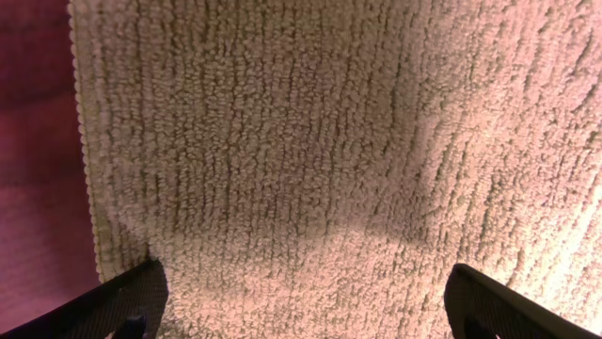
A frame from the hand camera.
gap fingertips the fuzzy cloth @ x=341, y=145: 0.043 m
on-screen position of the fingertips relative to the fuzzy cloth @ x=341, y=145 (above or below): below
